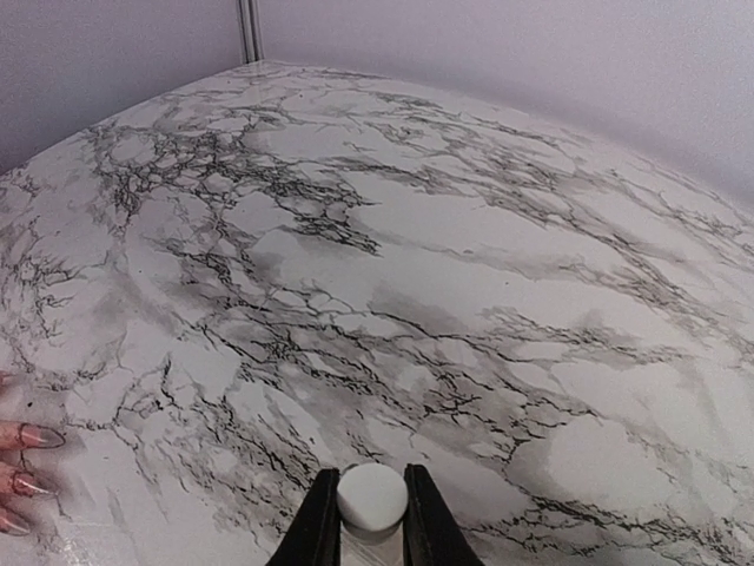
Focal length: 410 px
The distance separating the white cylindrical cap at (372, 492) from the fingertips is 1.4 cm.
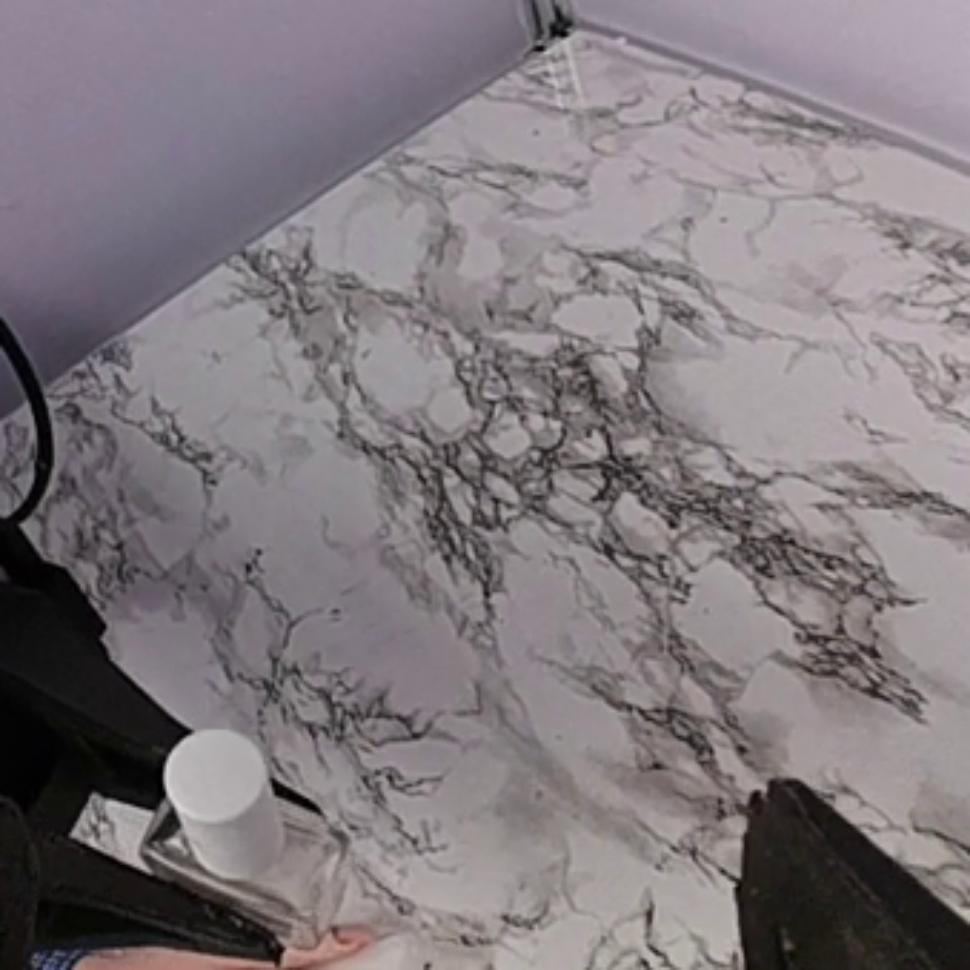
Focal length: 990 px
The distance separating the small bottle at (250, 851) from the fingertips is 6.2 cm.
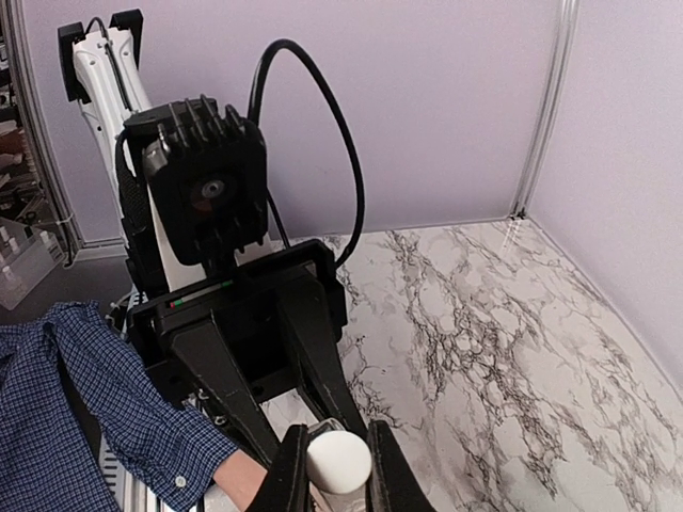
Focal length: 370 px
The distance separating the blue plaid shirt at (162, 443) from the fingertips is 33.4 cm.
